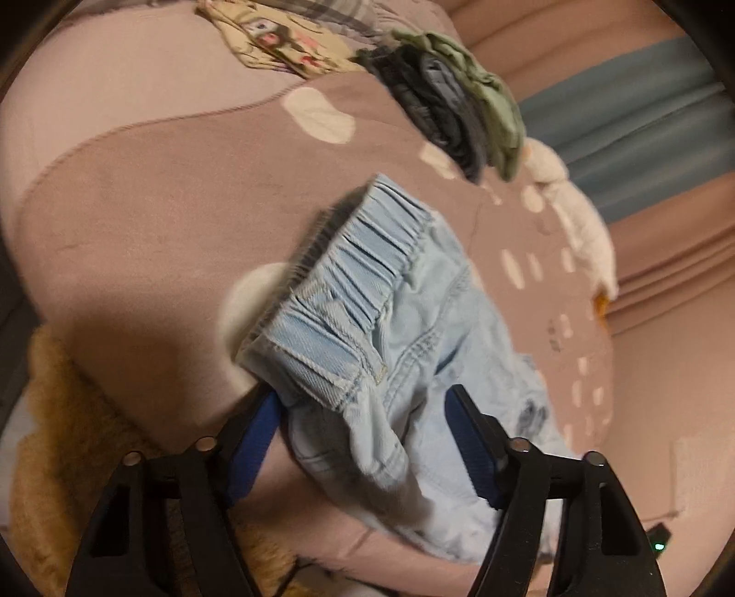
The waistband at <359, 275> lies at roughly 0.106 meters from the camera.
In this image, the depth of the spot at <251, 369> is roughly 0.101 meters.
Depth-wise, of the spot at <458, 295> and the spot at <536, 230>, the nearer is the spot at <458, 295>.
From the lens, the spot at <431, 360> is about 0.128 meters away.
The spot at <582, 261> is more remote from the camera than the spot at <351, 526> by 0.612 meters.
